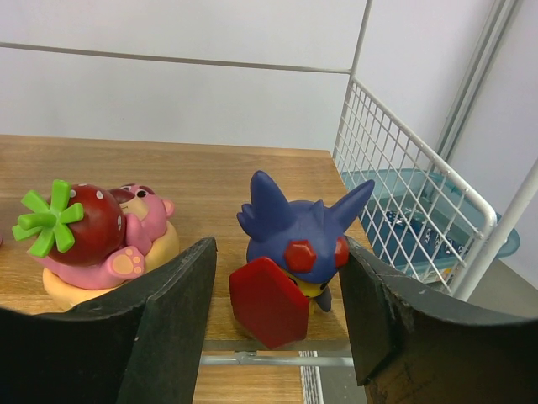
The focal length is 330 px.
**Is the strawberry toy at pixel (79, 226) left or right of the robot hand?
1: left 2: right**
1

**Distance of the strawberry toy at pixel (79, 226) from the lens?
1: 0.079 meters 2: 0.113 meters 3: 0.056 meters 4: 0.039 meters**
2

